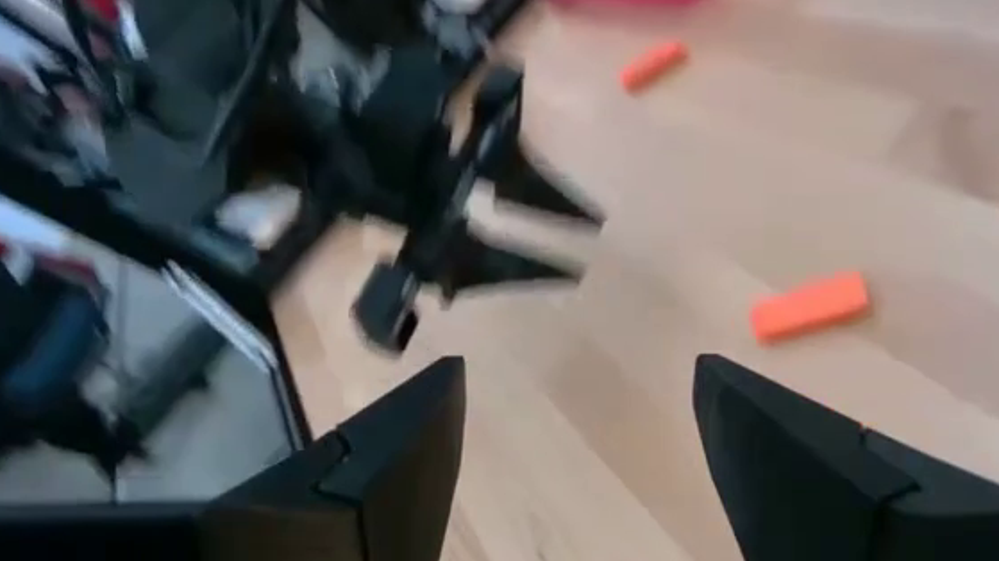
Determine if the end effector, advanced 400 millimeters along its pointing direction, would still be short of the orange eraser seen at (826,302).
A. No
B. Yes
A.
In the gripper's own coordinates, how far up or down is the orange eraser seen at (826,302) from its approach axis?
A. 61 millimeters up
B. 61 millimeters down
B.
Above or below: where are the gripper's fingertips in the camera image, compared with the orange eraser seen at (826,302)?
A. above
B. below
B.
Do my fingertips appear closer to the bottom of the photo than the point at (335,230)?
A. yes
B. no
A.
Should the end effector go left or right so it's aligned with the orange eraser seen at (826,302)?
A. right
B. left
A.
